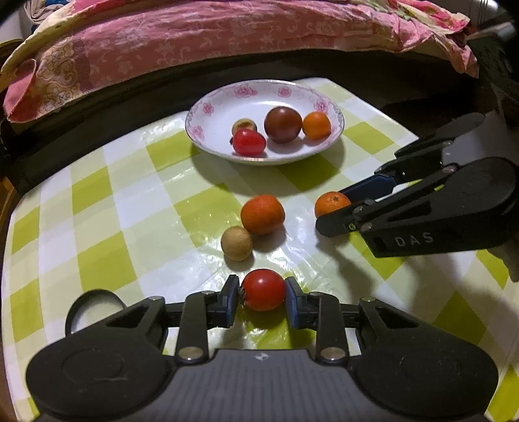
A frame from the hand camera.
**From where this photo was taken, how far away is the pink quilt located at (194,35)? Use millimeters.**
248 millimeters.

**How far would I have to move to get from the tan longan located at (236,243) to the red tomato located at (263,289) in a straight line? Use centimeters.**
4.8 centimeters.

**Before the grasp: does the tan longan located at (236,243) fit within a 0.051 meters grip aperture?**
Yes.

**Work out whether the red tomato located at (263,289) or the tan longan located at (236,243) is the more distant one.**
The tan longan.

